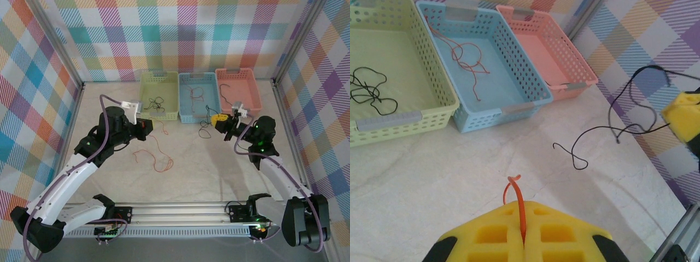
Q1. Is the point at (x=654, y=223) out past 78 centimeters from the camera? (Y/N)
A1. N

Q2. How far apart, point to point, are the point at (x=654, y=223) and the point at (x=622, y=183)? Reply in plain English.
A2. Measured in 3D, the distance from the point at (x=654, y=223) to the point at (x=622, y=183) is 12.2 centimeters.

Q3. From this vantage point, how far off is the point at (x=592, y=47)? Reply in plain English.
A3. The depth of the point at (x=592, y=47) is 82.0 centimeters.

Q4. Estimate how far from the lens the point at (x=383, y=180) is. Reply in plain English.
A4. From the viewpoint of this photo, the point at (x=383, y=180) is 32.3 centimeters away.

